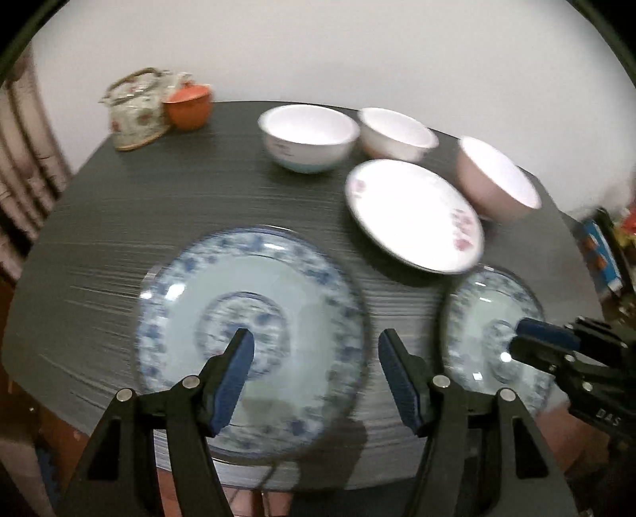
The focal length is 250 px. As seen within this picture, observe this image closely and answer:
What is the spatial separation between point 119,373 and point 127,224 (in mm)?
168

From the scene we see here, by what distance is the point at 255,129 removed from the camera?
347 mm

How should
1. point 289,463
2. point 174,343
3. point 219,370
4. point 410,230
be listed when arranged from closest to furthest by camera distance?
point 219,370
point 289,463
point 174,343
point 410,230

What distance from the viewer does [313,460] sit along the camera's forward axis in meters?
0.140

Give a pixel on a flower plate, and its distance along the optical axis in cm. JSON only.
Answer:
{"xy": [410, 211], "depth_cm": 27.7}

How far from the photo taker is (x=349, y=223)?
0.262 metres

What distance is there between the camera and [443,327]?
0.619 feet

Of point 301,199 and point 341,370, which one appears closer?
point 341,370

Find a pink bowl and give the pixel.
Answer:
[497,179]

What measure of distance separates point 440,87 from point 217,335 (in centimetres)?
58.1

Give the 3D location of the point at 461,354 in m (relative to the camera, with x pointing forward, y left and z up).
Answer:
(0.190, -0.133, -0.079)

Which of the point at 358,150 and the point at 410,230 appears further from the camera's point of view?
the point at 358,150

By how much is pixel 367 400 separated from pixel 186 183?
1.006ft

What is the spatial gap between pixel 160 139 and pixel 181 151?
8.1cm

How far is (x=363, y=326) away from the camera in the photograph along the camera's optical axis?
7.59 inches

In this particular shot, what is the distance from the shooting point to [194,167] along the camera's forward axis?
0.924 ft

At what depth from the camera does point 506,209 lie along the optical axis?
244mm

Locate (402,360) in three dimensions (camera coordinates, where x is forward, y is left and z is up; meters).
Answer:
(0.085, -0.032, -0.035)

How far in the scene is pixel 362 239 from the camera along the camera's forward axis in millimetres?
253
